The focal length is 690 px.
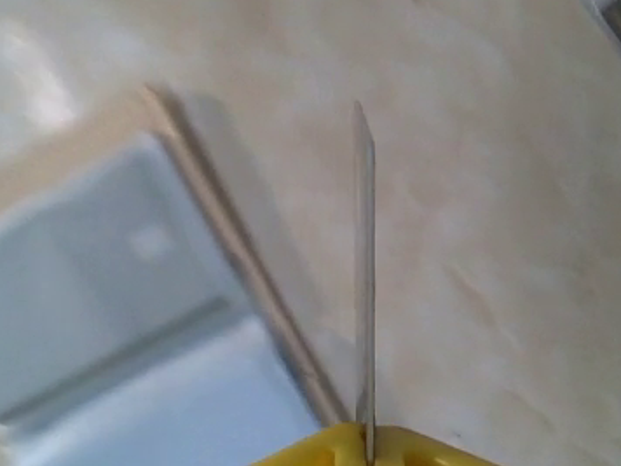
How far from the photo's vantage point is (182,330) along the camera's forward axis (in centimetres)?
21.2

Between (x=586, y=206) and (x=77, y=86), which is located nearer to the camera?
(x=586, y=206)

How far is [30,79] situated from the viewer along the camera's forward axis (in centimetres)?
21.8

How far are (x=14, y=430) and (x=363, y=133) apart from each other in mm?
144

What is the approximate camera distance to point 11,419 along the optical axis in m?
0.225

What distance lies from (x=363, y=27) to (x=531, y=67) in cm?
5.0

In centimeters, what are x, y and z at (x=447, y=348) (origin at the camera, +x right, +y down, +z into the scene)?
(4.2, 3.5, 20.7)

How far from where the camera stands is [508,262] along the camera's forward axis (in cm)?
20.0

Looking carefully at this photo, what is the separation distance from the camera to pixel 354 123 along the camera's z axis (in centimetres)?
20.3

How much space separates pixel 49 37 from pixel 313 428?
0.474 feet

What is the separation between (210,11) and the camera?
206 millimetres

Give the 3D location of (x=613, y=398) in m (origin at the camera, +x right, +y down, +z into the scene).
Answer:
(0.090, 0.050, 0.200)

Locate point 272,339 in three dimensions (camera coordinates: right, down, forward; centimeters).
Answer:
(-1.1, 3.2, 21.3)

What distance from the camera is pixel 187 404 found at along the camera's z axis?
0.706 ft

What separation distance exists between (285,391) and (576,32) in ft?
0.445

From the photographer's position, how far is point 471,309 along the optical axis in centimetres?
20.4

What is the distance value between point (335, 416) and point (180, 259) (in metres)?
0.068

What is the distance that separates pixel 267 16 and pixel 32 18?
74 mm

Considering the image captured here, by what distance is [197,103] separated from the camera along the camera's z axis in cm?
21.0
